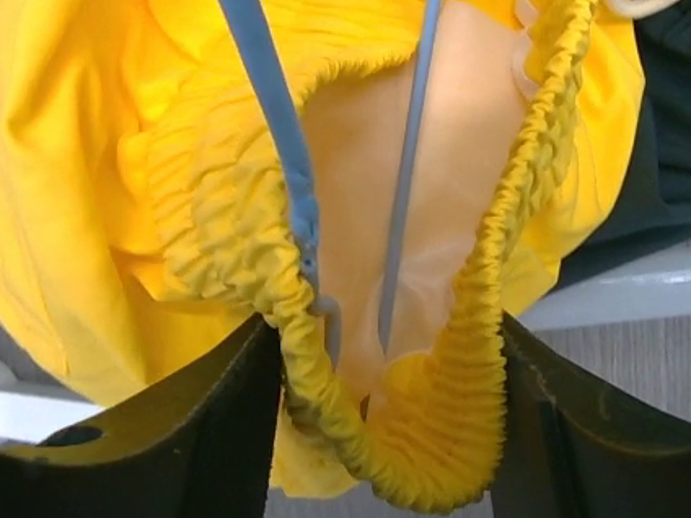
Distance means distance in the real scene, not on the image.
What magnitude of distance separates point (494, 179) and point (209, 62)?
7.8cm

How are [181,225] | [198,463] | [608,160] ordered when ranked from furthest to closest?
[608,160] → [181,225] → [198,463]

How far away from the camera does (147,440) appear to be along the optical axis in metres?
0.08

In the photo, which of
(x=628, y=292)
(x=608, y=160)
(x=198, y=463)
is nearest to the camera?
(x=198, y=463)

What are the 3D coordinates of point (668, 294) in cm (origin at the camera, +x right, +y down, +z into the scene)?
(9.6, 1.1, 18.3)

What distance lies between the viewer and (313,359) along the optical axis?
0.11 m

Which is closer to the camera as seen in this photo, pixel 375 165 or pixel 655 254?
pixel 375 165

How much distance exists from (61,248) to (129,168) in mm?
22

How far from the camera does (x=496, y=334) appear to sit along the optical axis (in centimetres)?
11.9

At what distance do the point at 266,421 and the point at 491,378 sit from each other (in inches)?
1.56

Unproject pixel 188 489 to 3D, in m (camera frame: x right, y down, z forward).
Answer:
(-0.016, 0.024, 0.069)

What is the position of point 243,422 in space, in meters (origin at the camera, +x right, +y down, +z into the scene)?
(-0.015, 0.024, 0.097)

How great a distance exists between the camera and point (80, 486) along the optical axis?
45mm

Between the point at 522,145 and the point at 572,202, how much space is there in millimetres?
38

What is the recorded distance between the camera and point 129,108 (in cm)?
14.7

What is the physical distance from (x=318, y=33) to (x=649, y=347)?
22.6cm

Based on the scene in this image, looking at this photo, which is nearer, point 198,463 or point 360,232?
point 198,463

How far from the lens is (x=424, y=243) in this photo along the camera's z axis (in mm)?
171

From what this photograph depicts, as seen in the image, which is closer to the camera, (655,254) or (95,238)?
(95,238)

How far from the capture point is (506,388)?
10.5 centimetres

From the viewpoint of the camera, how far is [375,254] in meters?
0.17

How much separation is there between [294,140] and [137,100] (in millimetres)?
60

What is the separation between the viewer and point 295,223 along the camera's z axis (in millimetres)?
116
